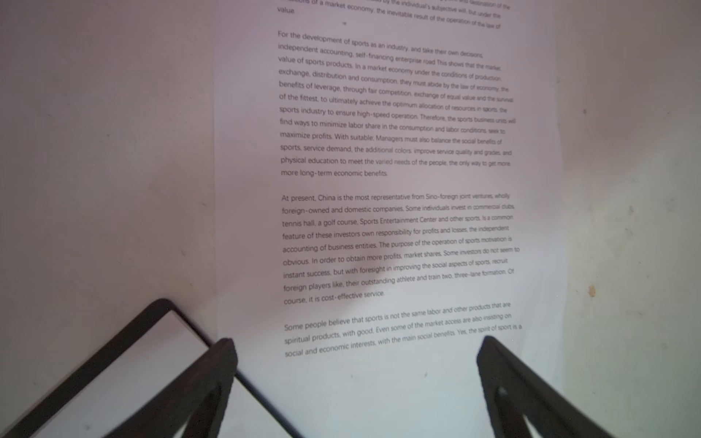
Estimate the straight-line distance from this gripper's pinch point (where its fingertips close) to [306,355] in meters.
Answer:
0.047

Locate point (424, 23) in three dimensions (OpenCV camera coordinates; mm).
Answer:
(44, -109, 149)

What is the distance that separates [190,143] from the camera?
12.3cm

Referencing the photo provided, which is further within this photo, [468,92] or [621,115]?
[621,115]

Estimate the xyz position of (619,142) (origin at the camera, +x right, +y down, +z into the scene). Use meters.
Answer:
(0.192, -0.049, 0.175)

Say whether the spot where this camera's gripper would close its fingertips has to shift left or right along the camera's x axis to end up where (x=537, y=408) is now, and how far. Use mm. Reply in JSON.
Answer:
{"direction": "right", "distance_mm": 50}

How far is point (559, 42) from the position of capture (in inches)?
6.59

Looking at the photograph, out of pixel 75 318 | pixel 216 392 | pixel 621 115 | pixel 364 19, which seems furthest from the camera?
pixel 621 115

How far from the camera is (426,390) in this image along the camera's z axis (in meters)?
0.143

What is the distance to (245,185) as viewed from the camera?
127 mm

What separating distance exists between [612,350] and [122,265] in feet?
0.990

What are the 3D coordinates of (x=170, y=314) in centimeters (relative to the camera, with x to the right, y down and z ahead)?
(-8.7, 4.4, 11.7)

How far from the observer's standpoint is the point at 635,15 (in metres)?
0.181

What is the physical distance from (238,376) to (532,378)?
125 mm

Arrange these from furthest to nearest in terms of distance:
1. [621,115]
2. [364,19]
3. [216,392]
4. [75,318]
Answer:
[621,115], [364,19], [75,318], [216,392]

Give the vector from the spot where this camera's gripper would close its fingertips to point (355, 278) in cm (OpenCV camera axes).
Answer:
(0.2, -1.8, 4.3)

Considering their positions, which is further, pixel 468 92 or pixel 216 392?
pixel 468 92

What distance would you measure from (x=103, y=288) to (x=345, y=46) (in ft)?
0.552

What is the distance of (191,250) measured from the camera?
122 mm

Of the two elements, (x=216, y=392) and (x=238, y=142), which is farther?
(x=238, y=142)

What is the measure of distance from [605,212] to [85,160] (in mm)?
309

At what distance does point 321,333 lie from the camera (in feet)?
0.435

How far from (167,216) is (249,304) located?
0.187 ft

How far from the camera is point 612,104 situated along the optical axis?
17.5 centimetres

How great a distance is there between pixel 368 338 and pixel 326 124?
0.114 metres

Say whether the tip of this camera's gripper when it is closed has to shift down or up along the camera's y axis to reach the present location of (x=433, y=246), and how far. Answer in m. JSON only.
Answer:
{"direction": "up", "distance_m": 0.033}

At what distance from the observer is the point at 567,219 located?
165 millimetres
